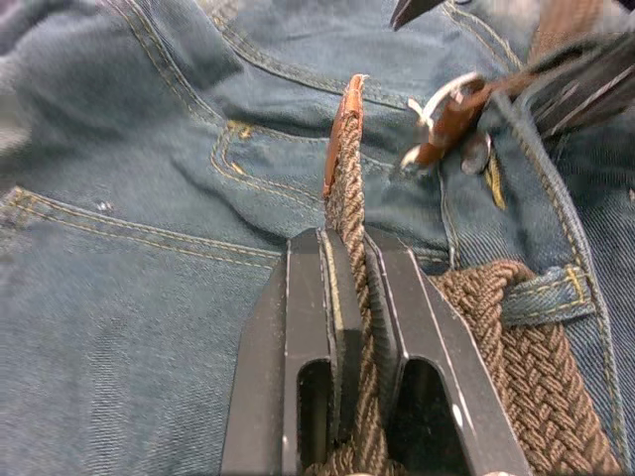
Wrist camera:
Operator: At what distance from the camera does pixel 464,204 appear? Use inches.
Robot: 4.9 inches from the camera.
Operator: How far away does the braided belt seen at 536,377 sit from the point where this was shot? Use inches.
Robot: It's roughly 3.1 inches from the lens.
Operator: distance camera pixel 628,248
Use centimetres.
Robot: It's about 10.7 centimetres away.
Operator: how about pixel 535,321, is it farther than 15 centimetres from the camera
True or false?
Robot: false
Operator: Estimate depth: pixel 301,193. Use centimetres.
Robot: That's 17.2 centimetres.
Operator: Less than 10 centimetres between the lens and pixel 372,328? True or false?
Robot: true
